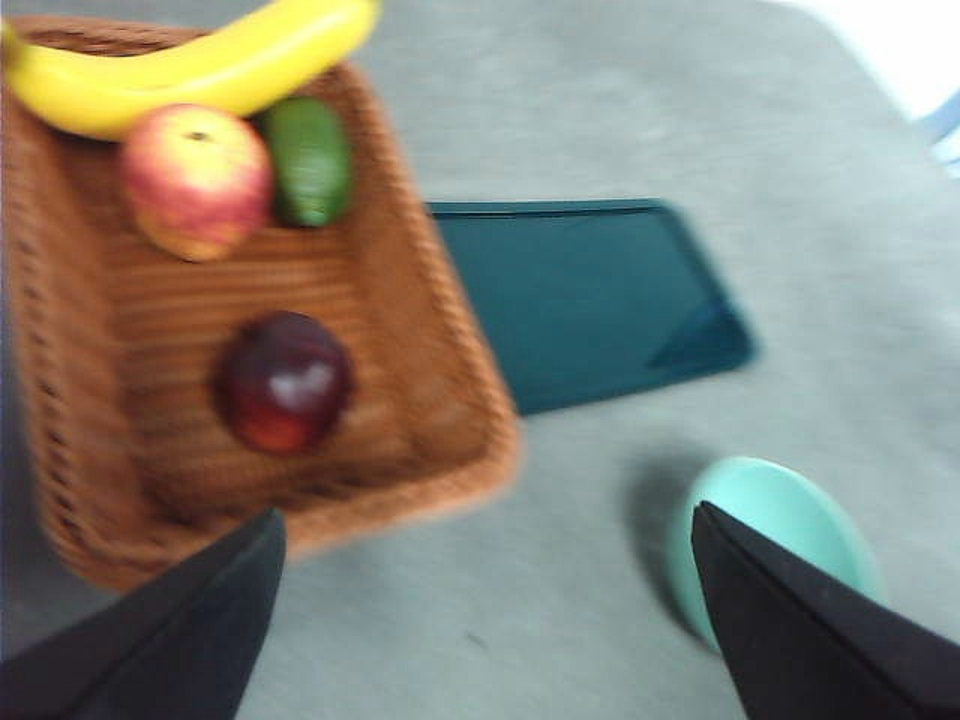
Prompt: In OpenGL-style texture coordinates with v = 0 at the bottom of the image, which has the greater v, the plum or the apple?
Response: the apple

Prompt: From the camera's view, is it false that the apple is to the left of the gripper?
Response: no

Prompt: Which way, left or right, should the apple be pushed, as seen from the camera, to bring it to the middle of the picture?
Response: right

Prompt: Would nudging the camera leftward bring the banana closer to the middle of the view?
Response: yes

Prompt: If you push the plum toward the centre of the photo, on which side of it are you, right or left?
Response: left

